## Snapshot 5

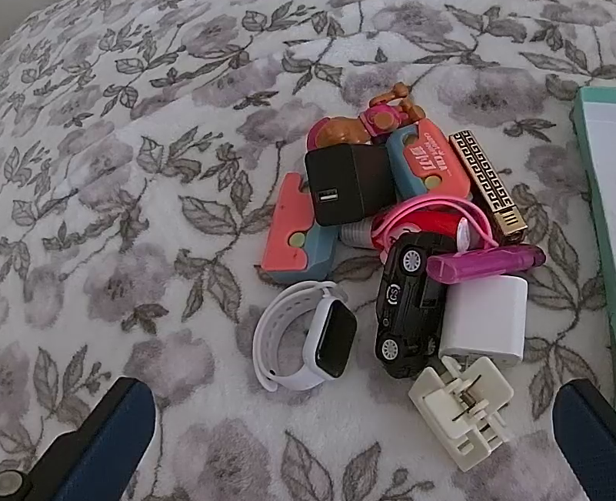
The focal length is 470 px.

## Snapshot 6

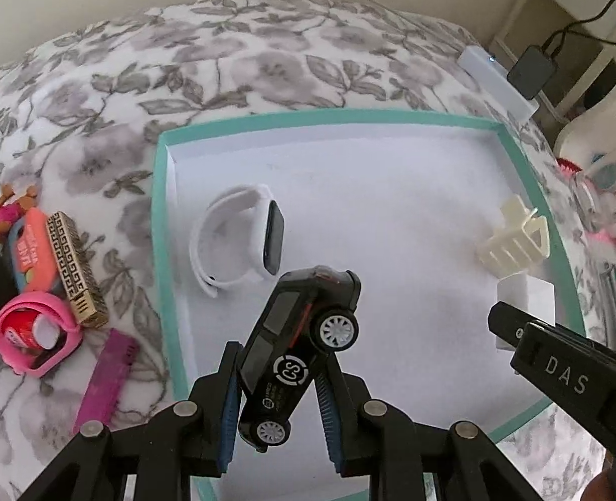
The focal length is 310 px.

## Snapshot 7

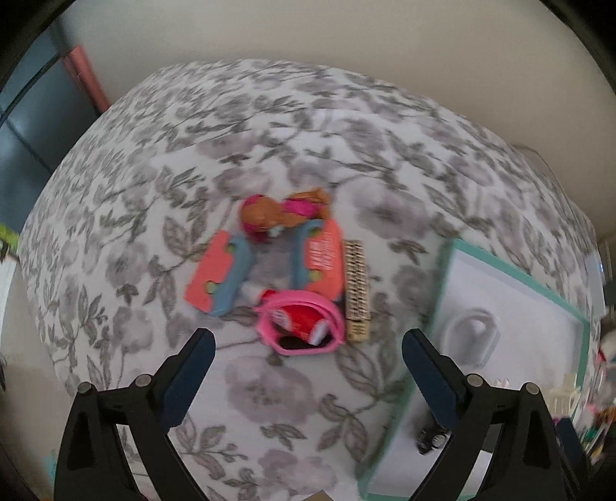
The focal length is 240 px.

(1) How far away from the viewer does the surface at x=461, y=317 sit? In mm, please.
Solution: about 163 millimeters
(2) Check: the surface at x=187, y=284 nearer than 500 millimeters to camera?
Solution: yes
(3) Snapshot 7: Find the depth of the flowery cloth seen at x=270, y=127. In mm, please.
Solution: about 274 millimeters
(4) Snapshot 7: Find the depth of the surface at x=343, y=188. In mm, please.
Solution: about 231 millimeters
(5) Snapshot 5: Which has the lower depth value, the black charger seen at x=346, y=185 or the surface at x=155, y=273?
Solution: the black charger seen at x=346, y=185
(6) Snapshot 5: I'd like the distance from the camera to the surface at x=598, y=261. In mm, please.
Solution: about 244 millimeters
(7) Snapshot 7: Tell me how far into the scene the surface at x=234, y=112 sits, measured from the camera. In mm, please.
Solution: about 296 millimeters
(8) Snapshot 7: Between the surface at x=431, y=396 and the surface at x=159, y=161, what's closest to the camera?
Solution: the surface at x=431, y=396
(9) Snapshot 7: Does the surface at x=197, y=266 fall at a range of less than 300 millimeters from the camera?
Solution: yes
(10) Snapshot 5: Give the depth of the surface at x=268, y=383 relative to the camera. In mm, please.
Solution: about 248 millimeters
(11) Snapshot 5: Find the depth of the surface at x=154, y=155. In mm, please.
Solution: about 377 millimeters
